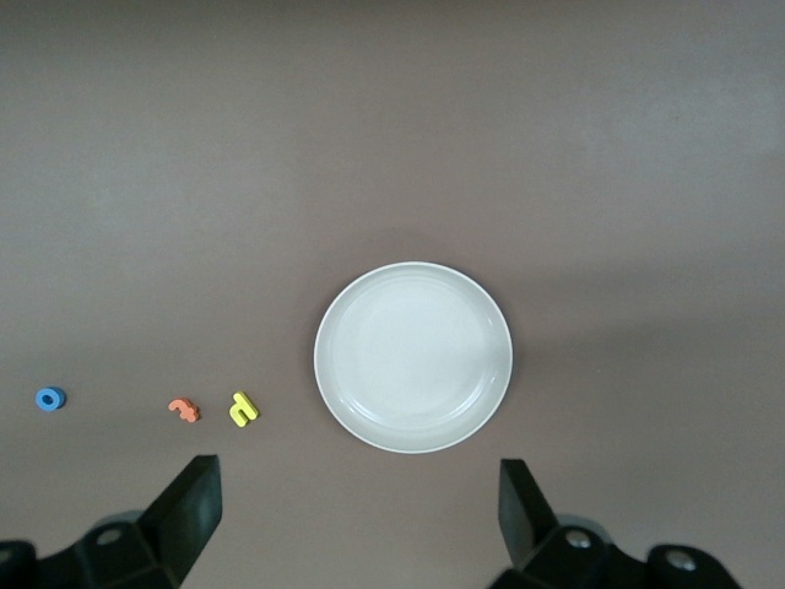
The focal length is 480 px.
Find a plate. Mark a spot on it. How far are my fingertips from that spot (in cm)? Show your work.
Where the fingertips would meet: at (364, 469), depth ≈ 16.4 cm
Plate: at (412, 350), depth ≈ 49.2 cm
Ahead = object depth − fingertip depth = 49.2 − 16.4 = 32.8 cm
Right of the fingertips ≈ 2.9 cm
Down from the fingertips ≈ -0.4 cm
Straight-line distance = √(ahead² + right² + down²) = √(32.8² + 2.9² + (-0.4)²) = 32.9 cm
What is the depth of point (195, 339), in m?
0.493
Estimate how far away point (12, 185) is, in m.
0.465
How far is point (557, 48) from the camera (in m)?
0.450
